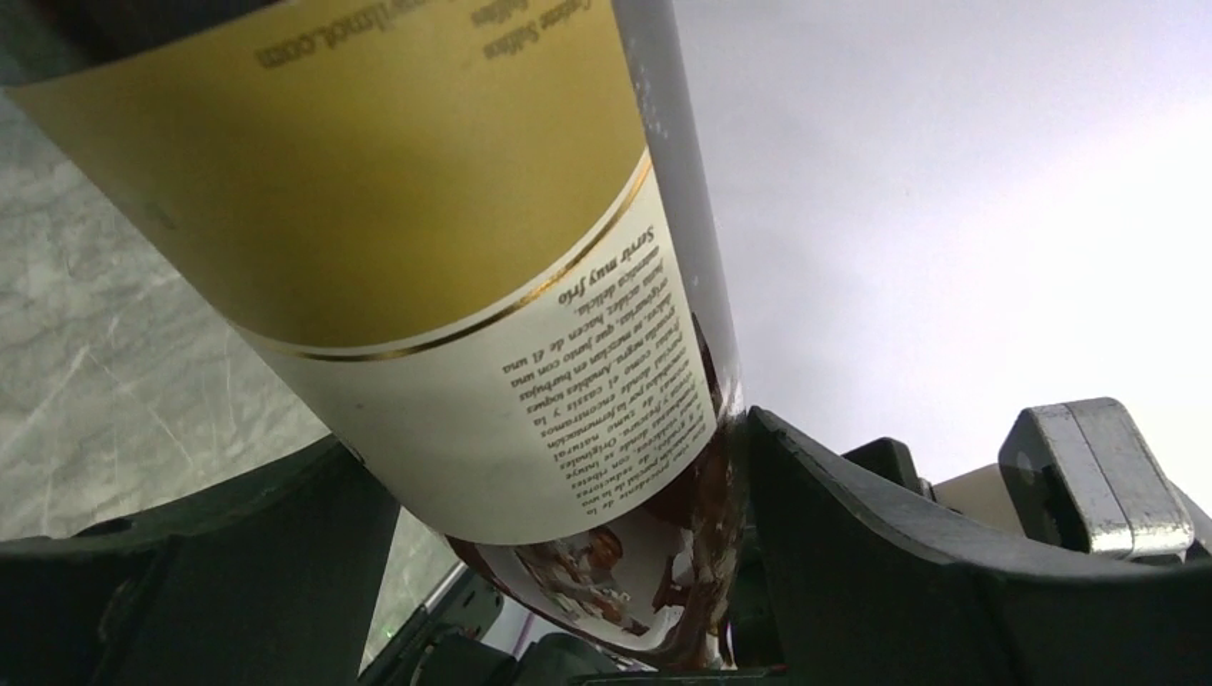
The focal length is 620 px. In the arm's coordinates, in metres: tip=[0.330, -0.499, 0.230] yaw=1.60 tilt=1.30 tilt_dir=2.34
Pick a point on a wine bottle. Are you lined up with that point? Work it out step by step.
Wine bottle: at (402, 170)
Where the gripper would land, going straight down: (57, 352)
Gap right in the image ~ -0.082 m (measured parallel to the ground, though from here the point appears right of the landing spot)
Gap up in the image ~ 0.050 m
Image right, in the arm's axes = (cos(yaw), sin(yaw)) = (cos(1.60), sin(1.60)) = (-0.029, 1.000)
Image up, in the arm's axes = (-sin(yaw), cos(yaw)) = (-1.000, -0.029)
Move = gap right * image right + gap up * image up = -0.082 * (-0.029, 1.000) + 0.050 * (-1.000, -0.029) = (-0.048, -0.083) m
New position = tip + move = (0.330, -0.499) + (-0.048, -0.083) = (0.282, -0.582) m
Distance to move = sqrt((-0.048)**2 + (-0.083)**2) = 0.096 m
Lined up (within 0.02 m)? 0.096 >= 0.02, so no
